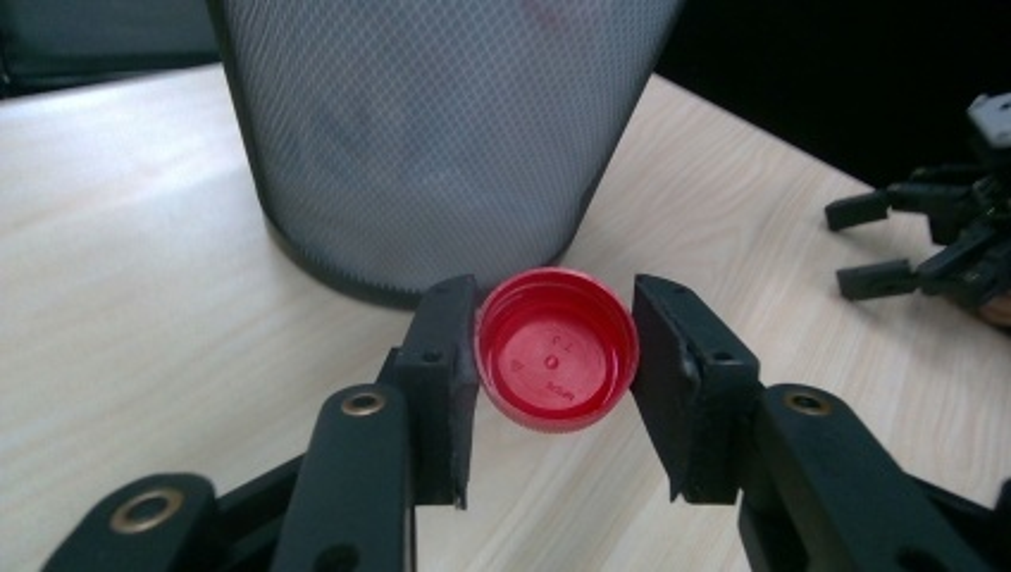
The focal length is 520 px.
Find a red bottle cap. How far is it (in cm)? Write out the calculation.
Pixel: (554, 351)
Edges: (557, 268), (557, 432)
Size in the image = 432 - 268 = 164 px
Real size ≈ 3.0 cm
Depth = focal length × real size / size in the image = 520 × 3.0 / 164 = 9.5 cm
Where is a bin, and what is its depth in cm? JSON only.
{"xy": [439, 132], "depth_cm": 18.8}
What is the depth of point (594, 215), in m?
0.35
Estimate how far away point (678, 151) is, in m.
0.44
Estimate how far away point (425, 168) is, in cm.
19.9
